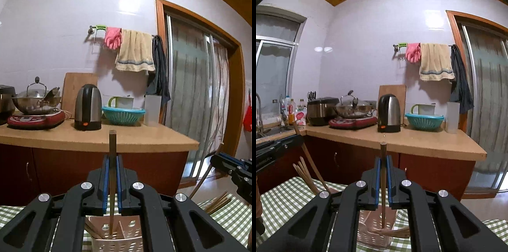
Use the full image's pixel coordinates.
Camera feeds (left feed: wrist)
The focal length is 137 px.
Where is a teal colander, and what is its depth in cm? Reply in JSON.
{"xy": [124, 116], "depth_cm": 81.9}
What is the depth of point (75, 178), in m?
0.553
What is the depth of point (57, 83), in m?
0.993
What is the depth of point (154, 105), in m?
0.880
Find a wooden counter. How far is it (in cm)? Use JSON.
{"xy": [91, 140], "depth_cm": 54.2}
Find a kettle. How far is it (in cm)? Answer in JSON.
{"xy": [88, 107], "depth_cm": 64.9}
